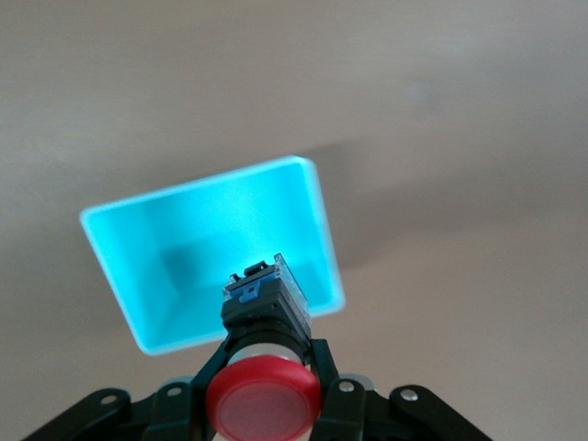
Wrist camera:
**The red button — depth, in cm? No need to be exact. Answer in JSON.**
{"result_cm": 12}

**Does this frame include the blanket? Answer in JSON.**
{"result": false}

